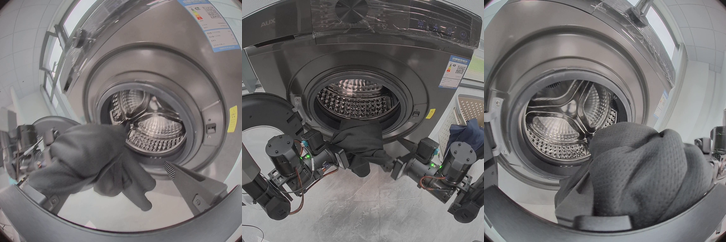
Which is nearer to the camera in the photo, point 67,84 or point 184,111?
point 184,111

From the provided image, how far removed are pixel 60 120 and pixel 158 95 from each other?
357 millimetres

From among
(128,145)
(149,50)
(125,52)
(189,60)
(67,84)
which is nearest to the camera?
(189,60)

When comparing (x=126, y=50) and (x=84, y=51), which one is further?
(x=84, y=51)

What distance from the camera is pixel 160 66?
116 millimetres

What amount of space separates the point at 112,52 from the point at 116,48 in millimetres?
13

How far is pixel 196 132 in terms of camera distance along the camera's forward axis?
13.1 centimetres

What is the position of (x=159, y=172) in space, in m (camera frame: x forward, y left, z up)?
(0.260, -0.144, -0.195)

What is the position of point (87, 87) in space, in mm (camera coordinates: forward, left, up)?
(243, 107, 108)

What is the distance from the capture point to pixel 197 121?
0.404 ft

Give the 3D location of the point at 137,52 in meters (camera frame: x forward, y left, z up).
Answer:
(0.120, -0.029, 0.126)

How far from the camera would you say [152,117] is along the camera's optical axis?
0.497 metres

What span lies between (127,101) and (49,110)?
399.6 cm

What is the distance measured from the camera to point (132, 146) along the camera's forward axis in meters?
0.386

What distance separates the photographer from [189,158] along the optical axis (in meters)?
0.165

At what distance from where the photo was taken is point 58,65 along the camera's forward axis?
1441 mm

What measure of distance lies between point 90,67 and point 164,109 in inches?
15.86

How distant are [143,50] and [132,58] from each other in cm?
2.7

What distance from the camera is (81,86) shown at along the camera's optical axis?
24.8cm

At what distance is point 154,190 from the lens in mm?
373

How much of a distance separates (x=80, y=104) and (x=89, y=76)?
13.8cm

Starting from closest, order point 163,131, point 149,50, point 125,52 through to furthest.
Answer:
point 149,50 → point 125,52 → point 163,131
